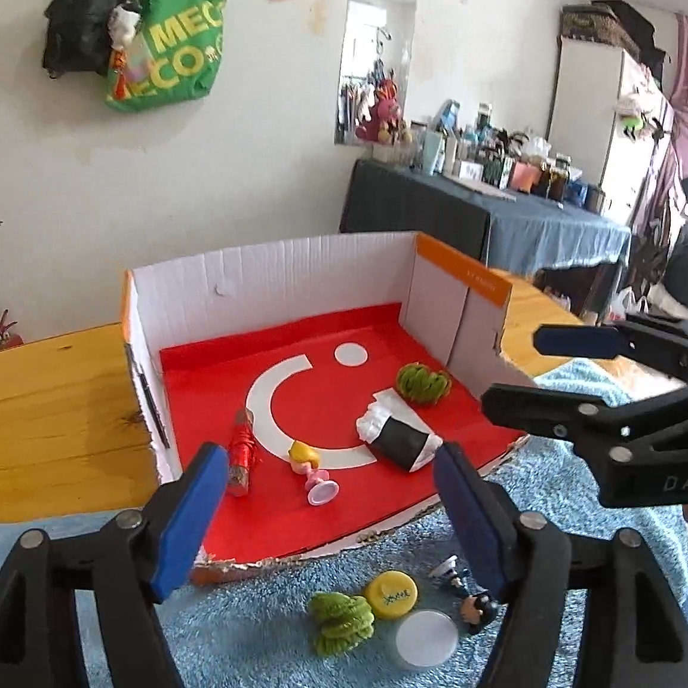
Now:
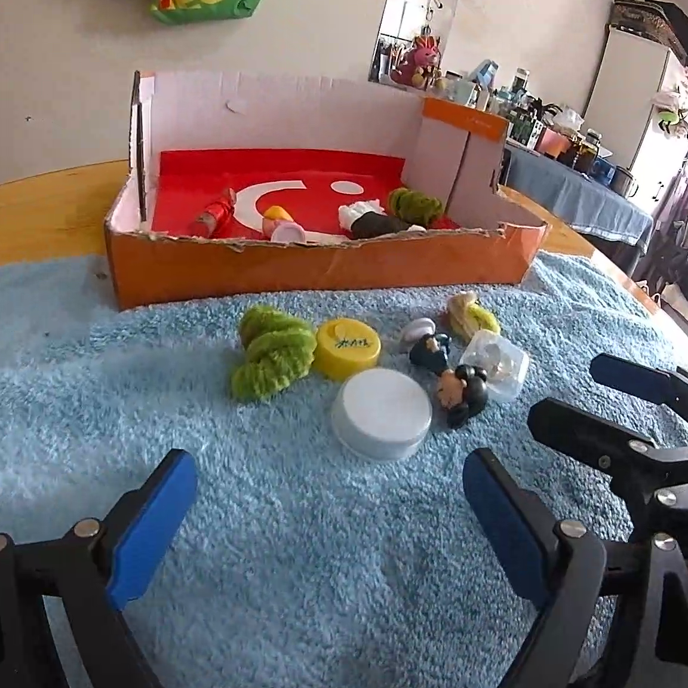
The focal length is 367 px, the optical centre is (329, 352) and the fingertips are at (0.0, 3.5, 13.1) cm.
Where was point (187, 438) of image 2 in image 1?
out of view
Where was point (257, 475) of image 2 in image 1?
out of view
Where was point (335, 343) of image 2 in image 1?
[383, 601]
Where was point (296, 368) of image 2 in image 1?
[360, 633]
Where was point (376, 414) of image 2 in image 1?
[421, 652]
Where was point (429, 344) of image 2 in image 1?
[453, 582]
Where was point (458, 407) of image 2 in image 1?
[477, 625]
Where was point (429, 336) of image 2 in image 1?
[453, 578]
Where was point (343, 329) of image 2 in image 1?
[387, 586]
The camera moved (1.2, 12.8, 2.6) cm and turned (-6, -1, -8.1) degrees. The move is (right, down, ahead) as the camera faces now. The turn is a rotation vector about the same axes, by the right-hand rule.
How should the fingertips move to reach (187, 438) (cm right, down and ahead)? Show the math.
In image 1: out of view, so can't triangulate
Estimated depth ≈ 12.5 cm
Right of the camera ≈ -5.2 cm
Down from the camera ≈ 3.2 cm
Offset = (right, down, depth) - fingertips = (-5.2, 3.2, 12.5) - (0.0, 3.5, 13.1) = (-5.2, -0.3, -0.6) cm
Between the fingers? no
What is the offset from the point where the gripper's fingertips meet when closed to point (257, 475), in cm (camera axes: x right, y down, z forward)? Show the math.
In image 1: out of view, so can't triangulate
Estimated depth ≈ 12.1 cm
Right of the camera ≈ -2.5 cm
Down from the camera ≈ 4.3 cm
Offset = (right, down, depth) - fingertips = (-2.5, 4.3, 12.1) - (0.0, 3.5, 13.1) = (-2.5, 0.8, -1.0) cm
Between the fingers? maybe
